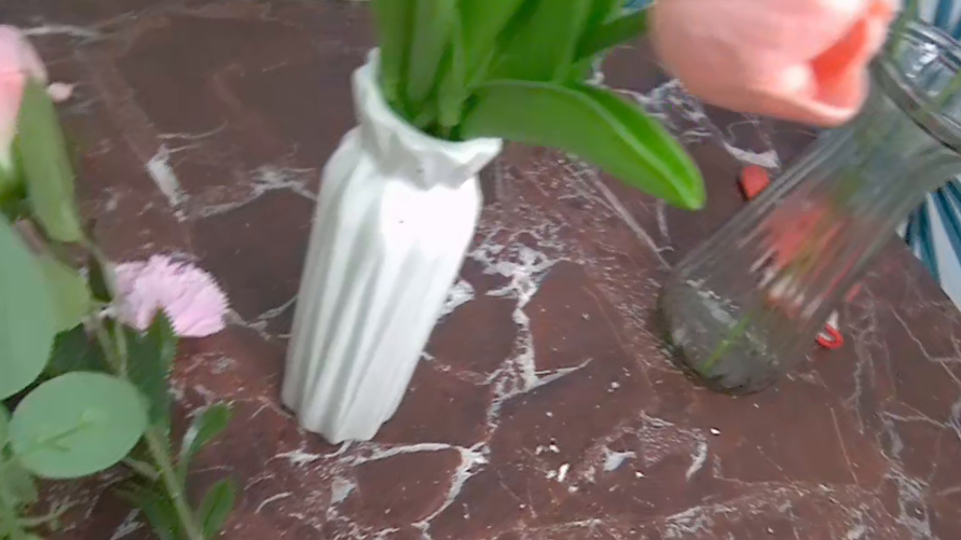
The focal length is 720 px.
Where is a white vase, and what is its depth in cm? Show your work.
Pixel: (375, 268)
Edges: (311, 232), (455, 279)
Size in the image = √((455 - 311)² + (279 - 232)²) = 151 px
Actual size ≈ 5.7 cm
Distance from the camera = focal length × actual size / size in the image = 720 × 5.7 / 151 = 27.2 cm
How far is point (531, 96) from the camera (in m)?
0.199
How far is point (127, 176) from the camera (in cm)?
40.6
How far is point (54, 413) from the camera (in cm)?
23.3
